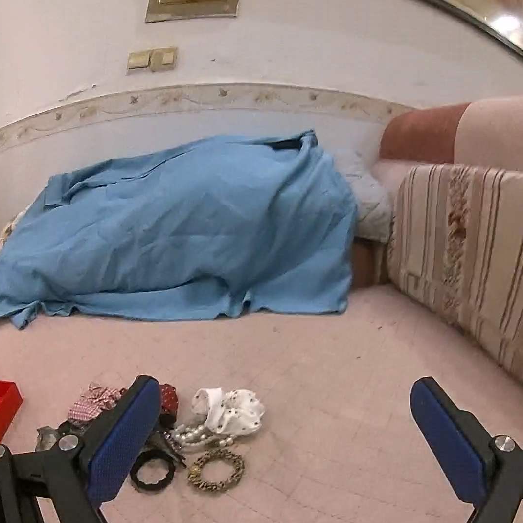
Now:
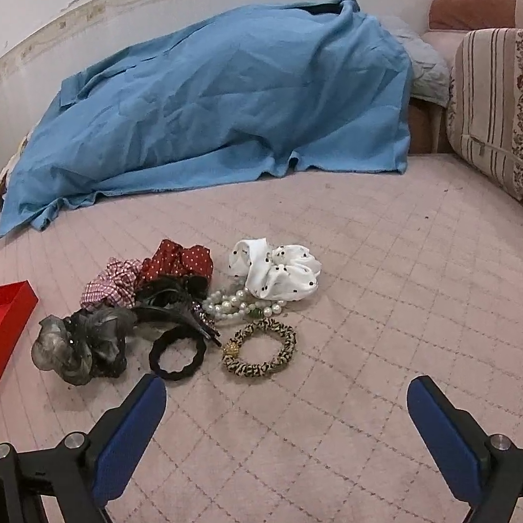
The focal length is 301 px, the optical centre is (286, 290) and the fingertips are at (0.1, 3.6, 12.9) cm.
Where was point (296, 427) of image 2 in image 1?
out of view
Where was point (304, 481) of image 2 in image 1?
out of view
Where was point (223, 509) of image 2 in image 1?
out of view
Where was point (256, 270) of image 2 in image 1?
[214, 412]
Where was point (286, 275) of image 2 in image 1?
[237, 417]
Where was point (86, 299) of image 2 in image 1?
[74, 416]
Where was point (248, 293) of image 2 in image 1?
[207, 429]
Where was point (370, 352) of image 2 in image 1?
[301, 475]
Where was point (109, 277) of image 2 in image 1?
[93, 401]
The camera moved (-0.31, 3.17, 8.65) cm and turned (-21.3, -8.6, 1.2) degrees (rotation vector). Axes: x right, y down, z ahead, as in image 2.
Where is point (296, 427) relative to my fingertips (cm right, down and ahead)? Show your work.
Match in image 1: out of view, so can't triangulate
Estimated depth: about 19.2 cm
Right of the camera: about 0.7 cm
Down from the camera: about 9.5 cm
From the fingertips = (right, down, depth) - fingertips = (0.7, 9.5, 19.2) - (0.1, 3.6, 12.9) = (0.6, 5.9, 6.3) cm
Between the fingers? no
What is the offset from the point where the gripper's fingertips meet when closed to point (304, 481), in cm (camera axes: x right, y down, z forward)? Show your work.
Match in image 1: out of view, so can't triangulate
Estimated depth: about 16.2 cm
Right of the camera: about 1.1 cm
Down from the camera: about 12.1 cm
From the fingertips = (right, down, depth) - fingertips = (1.1, 12.1, 16.2) - (0.1, 3.6, 12.9) = (1.0, 8.5, 3.3) cm
Between the fingers? no
